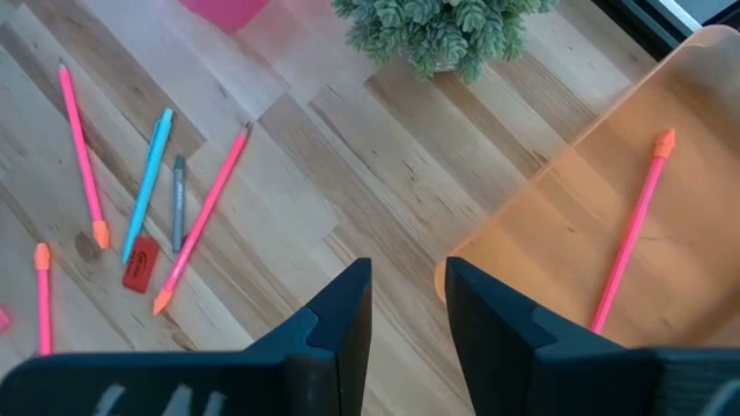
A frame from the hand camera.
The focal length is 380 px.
(1) Which edge of the grey crayon, right or left as the camera sees it, should a person grab to hold it at the end farthest from the gripper?
Solution: left
(2) Would a small rightward step of the gripper, as seen by the wrist camera, shrink its side-to-side gap to the grey crayon?
Solution: no
